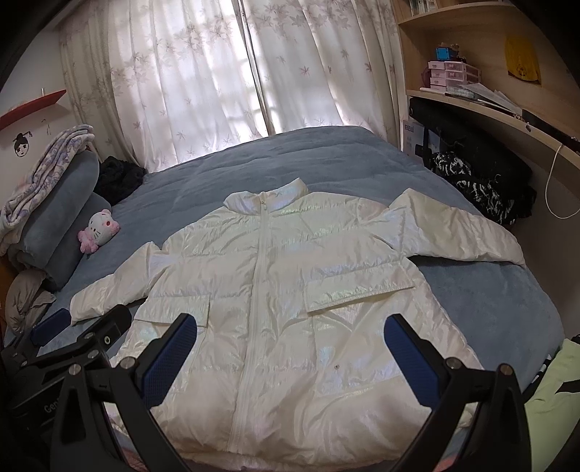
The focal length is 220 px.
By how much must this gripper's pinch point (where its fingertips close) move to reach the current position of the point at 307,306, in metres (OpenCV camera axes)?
(0.025, 0.051, 0.208)

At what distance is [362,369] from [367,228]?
283mm

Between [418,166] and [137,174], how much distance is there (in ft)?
5.300

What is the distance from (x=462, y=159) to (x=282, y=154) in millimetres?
860

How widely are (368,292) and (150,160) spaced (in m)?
1.661

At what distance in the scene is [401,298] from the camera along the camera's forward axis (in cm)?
30.6

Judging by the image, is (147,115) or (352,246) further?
(147,115)

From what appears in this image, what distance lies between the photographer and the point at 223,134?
1274 mm

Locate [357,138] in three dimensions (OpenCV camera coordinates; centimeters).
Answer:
(33.0, -55.4, 96.6)

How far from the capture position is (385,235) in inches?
15.82

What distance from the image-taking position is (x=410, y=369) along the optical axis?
0.249 ft

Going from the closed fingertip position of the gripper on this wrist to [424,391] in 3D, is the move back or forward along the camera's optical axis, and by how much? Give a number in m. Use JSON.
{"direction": "back", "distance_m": 0.068}

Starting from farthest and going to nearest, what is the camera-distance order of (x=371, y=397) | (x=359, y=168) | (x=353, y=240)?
(x=359, y=168), (x=353, y=240), (x=371, y=397)

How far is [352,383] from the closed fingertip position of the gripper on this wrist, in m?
0.179

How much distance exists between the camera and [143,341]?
0.322 metres

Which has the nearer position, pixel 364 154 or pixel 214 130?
pixel 364 154

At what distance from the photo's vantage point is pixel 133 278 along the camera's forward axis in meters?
0.447

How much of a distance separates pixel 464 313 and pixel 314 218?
1.242 feet

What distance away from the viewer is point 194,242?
0.522m

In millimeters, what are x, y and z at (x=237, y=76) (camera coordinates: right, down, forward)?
(-326, -1058, 1018)

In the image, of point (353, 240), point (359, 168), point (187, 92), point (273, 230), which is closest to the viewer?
point (353, 240)

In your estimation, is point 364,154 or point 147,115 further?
point 147,115

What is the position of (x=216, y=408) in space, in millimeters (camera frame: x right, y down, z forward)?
(-93, 198, 216)

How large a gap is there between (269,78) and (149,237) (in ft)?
3.676

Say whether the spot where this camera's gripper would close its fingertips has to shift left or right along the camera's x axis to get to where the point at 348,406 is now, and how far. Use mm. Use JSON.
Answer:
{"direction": "right", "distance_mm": 66}

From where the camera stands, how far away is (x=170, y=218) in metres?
0.719

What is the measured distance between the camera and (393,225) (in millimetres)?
405
